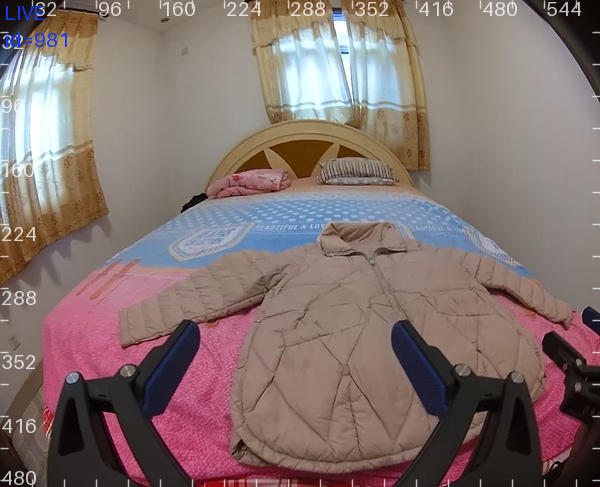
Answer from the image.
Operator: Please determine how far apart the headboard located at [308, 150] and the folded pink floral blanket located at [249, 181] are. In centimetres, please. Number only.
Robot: 66.7
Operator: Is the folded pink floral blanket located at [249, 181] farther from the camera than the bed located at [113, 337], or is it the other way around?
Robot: folded pink floral blanket
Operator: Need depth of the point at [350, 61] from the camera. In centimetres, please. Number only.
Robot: 142.7
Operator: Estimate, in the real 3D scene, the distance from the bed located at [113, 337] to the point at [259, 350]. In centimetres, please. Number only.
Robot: 35.0
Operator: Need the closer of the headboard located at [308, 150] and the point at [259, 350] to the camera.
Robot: point at [259, 350]
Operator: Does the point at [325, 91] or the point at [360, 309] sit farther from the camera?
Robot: point at [325, 91]
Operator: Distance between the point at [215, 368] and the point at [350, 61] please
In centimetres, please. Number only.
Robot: 225.6
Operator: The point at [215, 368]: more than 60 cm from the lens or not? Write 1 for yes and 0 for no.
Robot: 0
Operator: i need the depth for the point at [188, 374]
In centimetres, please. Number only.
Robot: 30.7
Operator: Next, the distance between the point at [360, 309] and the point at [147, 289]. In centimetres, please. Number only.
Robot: 54.0
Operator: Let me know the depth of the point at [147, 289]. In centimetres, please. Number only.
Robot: 53.4
